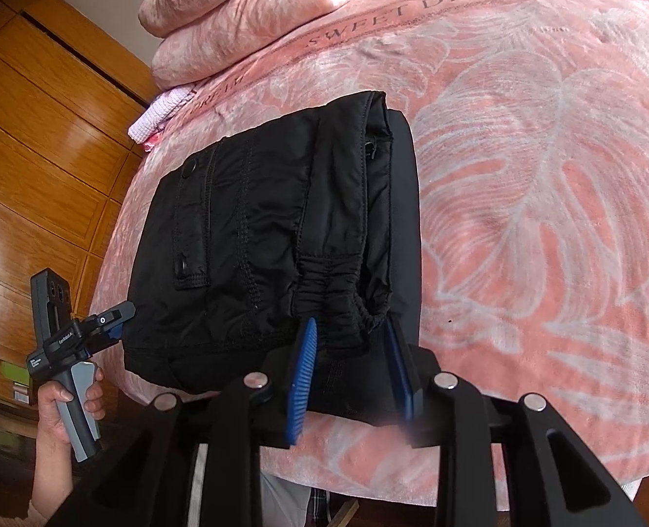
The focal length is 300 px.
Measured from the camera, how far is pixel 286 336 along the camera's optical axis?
15.8 centimetres

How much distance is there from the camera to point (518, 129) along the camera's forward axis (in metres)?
0.17

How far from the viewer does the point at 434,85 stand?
0.23 m

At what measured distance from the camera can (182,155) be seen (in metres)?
0.54

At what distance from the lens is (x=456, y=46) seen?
23.4 cm

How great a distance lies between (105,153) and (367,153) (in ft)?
6.94

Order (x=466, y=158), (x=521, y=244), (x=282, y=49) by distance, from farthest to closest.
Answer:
1. (x=282, y=49)
2. (x=466, y=158)
3. (x=521, y=244)

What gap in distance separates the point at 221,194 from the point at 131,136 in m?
0.85

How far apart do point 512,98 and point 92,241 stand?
2011 millimetres

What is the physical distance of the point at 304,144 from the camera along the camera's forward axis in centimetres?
18.6

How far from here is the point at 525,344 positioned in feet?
0.43

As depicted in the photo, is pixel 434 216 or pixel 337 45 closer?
pixel 434 216

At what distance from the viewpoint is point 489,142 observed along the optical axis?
18.5 centimetres

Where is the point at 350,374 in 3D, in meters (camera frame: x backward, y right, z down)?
(-0.145, 0.013, 0.057)

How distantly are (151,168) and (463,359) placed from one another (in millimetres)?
799

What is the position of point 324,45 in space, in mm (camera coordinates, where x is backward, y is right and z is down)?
(-383, -8, -343)

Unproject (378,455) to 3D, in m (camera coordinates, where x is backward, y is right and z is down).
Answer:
(-0.154, 0.030, 0.118)

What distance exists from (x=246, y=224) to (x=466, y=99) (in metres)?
0.21

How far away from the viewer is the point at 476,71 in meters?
0.21

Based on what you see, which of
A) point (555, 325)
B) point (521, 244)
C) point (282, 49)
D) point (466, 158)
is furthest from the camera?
point (282, 49)

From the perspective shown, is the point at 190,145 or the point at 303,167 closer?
the point at 303,167

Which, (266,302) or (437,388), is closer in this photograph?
(437,388)

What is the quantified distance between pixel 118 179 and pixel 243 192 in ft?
6.58
